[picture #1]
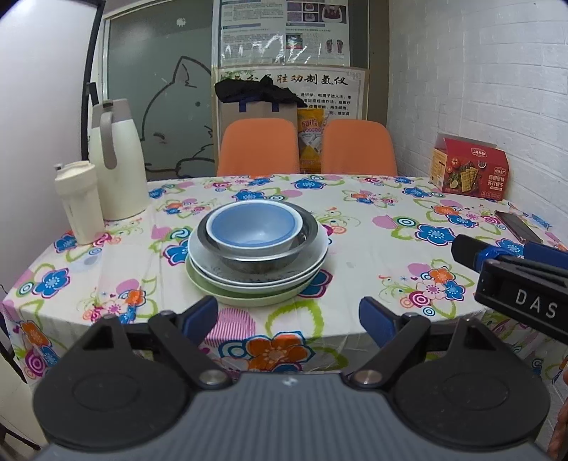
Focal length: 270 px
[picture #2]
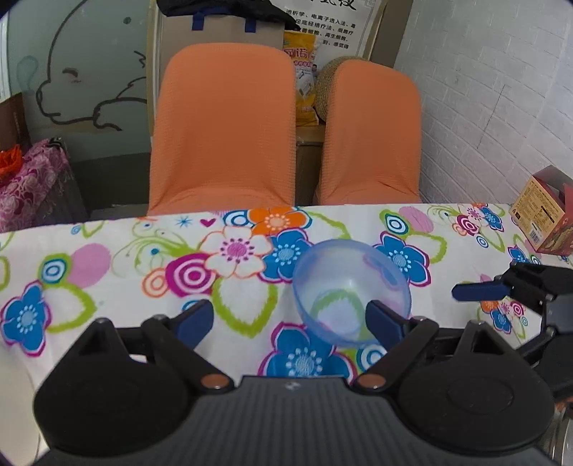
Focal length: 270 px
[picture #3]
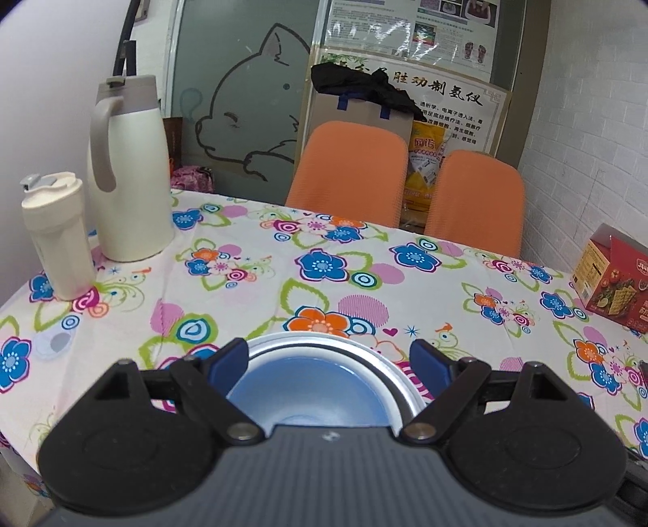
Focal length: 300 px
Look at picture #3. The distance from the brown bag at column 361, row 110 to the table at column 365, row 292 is 38.5 inches.
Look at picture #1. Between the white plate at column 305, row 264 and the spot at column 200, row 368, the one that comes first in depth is the spot at column 200, row 368.
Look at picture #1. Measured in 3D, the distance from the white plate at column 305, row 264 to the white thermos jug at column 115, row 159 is 16.2 inches.
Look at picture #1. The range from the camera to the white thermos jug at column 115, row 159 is 16.0 inches.
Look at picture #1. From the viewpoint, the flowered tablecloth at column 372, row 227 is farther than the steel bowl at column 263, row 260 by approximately 7.8 inches.
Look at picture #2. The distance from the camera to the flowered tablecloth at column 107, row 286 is 7.9 inches.
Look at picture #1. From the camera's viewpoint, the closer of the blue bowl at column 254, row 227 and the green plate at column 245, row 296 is the green plate.
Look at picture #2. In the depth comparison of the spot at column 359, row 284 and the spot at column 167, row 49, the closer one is the spot at column 359, row 284.
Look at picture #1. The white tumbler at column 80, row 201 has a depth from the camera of 13.9 inches.
